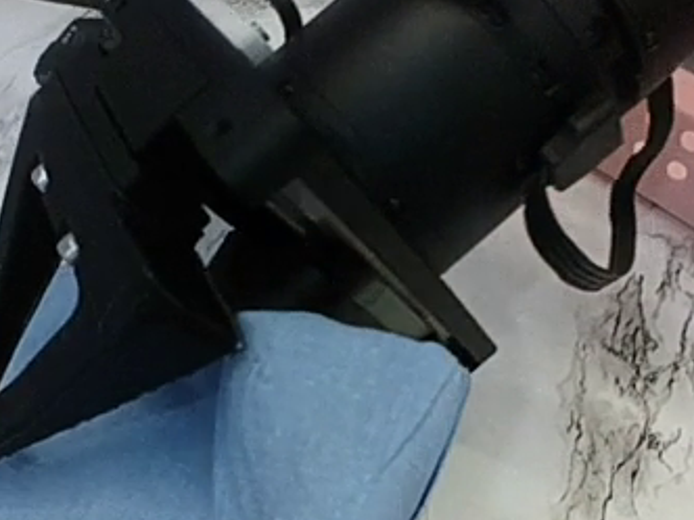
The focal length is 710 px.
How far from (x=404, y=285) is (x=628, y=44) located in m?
0.059

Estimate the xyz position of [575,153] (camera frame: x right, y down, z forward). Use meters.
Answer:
(0.041, -0.020, 0.122)

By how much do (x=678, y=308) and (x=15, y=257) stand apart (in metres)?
0.213

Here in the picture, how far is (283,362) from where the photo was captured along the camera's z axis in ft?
0.382

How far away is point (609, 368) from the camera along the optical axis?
0.708ft

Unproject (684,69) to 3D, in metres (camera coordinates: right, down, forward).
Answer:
(0.119, -0.069, 0.226)

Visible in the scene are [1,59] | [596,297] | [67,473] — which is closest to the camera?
[67,473]

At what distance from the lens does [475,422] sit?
0.201 meters

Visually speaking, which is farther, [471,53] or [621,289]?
[621,289]

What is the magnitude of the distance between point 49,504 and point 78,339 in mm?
88

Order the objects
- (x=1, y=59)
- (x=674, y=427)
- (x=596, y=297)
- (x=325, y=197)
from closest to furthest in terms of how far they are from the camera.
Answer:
(x=325, y=197)
(x=674, y=427)
(x=596, y=297)
(x=1, y=59)

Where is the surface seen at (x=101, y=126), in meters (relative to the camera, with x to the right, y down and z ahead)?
(-0.042, -0.024, 0.116)

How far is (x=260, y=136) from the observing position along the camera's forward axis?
3.76 inches

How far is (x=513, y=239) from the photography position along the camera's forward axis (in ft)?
0.817

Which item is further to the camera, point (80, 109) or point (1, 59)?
point (1, 59)

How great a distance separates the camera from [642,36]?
0.114 metres

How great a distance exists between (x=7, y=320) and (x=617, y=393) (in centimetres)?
17.6

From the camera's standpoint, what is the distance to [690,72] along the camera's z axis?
0.205 metres

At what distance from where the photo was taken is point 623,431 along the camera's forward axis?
20.1 cm

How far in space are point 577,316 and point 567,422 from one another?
0.041 meters

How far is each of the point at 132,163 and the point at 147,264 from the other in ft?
0.061

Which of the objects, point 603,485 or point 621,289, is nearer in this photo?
point 603,485

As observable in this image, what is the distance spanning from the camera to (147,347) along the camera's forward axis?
105mm
